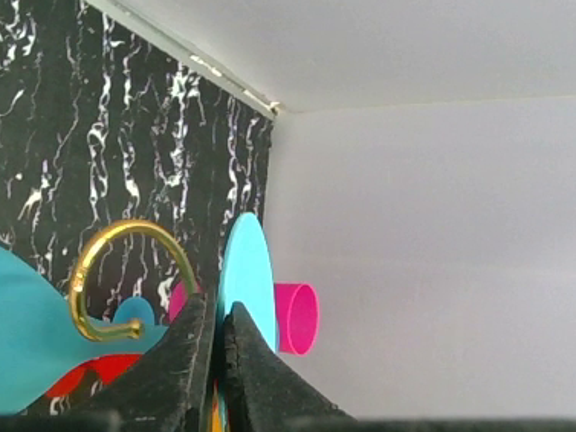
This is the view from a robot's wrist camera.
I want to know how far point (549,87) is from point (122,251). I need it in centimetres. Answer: 59.7 centimeters
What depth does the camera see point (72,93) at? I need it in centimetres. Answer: 58.0 centimeters
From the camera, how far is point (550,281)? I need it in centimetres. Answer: 80.1 centimeters
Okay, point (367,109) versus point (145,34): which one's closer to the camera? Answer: point (145,34)
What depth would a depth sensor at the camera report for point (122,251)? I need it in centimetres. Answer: 65.1 centimeters
